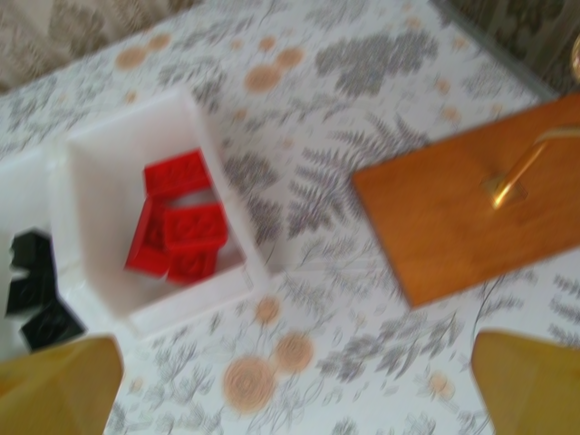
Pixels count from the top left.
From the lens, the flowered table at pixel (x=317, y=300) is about 28 cm away.
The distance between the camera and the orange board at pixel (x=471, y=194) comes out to 28 cm.
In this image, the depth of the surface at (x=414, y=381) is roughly 25 cm.
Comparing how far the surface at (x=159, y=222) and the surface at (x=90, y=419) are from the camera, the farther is the surface at (x=159, y=222).
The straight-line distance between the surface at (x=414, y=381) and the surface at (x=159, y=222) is 23 cm.
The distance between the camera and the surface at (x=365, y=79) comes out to 37 cm.
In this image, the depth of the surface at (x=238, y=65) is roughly 40 cm.
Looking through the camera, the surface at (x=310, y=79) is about 38 cm away.
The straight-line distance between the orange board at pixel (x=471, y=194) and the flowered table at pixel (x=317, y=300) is 15 cm.
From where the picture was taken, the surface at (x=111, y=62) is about 44 cm away.
